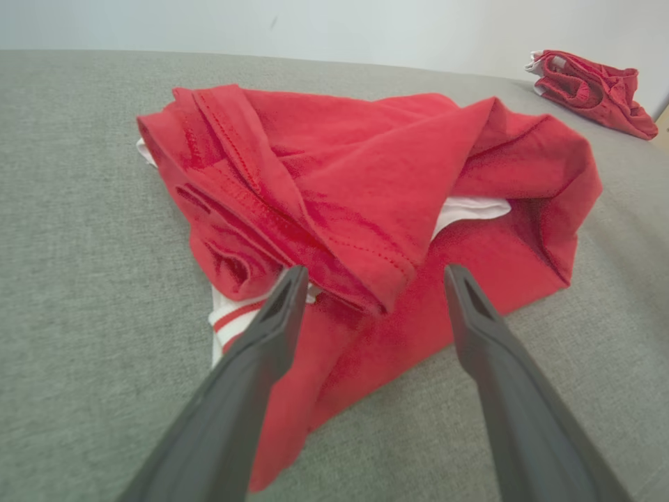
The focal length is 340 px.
Let me know whether pixel <31, 31> is farther from the camera than 32 centimeters. Answer yes or no.
Answer: Yes.
Find the depth of pixel <357, 353>. Round it.
Answer: In this image, the depth of pixel <357, 353> is roughly 14 centimeters.
From the camera, how far is pixel <352, 180>? Round it.
Answer: Seen from the camera, pixel <352, 180> lies at a depth of 14 centimeters.
What's the depth to pixel <637, 303>? Round it.
Answer: Pixel <637, 303> lies at roughly 19 centimeters from the camera.
Along the viewing direction, how far away is pixel <56, 424>? Round it.
Answer: The camera depth at pixel <56, 424> is 11 centimeters.
